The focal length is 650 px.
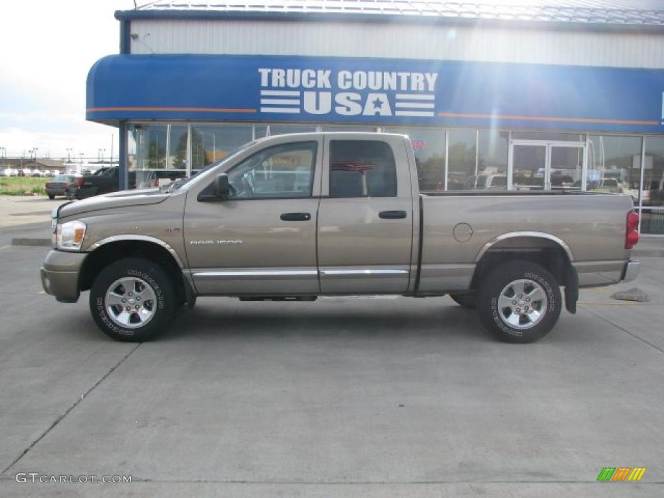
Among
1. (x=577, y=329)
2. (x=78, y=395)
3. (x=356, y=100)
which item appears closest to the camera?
(x=78, y=395)

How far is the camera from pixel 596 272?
652 centimetres

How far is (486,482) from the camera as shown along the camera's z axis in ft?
12.0

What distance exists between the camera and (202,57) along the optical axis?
1491 centimetres

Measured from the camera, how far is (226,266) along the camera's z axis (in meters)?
6.30

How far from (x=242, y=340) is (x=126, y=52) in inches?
466

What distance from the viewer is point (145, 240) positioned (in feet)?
20.4

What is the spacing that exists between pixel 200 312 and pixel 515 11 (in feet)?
43.2

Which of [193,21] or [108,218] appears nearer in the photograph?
[108,218]

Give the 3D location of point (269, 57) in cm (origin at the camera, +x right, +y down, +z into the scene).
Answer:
(-144, -441, 1499)

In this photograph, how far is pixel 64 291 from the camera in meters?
6.29

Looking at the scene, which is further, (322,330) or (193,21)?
(193,21)

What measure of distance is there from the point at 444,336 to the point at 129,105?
34.6 ft

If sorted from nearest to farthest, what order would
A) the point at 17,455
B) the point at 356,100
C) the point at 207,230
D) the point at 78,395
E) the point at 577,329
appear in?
the point at 17,455
the point at 78,395
the point at 207,230
the point at 577,329
the point at 356,100

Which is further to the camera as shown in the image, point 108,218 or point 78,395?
point 108,218

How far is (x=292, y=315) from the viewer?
25.7ft

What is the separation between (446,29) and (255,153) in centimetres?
1138

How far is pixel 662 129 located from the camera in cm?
1559

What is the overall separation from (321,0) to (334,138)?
12567mm

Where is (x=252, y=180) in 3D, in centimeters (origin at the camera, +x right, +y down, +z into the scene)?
(-78, -67, 641)

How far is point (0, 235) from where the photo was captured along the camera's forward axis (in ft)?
54.5

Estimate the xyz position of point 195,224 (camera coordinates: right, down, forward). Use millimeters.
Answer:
(-1302, -238, 6219)

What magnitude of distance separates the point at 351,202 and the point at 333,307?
7.64 feet
